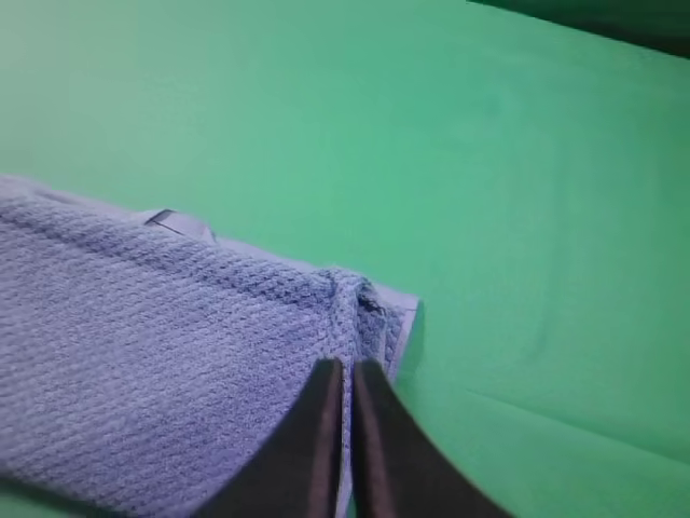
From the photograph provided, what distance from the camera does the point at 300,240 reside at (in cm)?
43.2

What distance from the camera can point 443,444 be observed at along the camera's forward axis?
378 millimetres

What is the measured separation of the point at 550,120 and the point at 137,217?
1.181 ft

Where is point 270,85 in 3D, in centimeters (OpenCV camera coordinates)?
(-6.8, -14.5, 48.4)

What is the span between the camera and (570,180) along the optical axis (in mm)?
449

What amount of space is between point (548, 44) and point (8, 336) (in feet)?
1.675

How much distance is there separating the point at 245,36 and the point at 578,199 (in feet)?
1.095

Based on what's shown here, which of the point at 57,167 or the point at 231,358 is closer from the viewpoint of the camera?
the point at 231,358

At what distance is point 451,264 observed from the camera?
0.424m

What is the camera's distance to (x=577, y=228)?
434 mm

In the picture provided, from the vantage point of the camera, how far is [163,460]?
1.137 feet

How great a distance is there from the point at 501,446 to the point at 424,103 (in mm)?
290

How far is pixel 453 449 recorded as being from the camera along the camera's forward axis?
14.84 inches

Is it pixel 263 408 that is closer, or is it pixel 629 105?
pixel 263 408

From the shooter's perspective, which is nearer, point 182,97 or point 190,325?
point 190,325

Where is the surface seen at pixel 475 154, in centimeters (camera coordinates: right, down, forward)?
(11.3, -7.8, 45.9)

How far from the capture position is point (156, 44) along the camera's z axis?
1.642ft

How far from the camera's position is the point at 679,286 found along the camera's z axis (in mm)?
417

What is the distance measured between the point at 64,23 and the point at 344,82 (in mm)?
275

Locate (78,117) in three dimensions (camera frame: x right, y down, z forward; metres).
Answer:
(-0.236, -0.113, 0.474)

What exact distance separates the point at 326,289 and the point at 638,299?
0.244 m
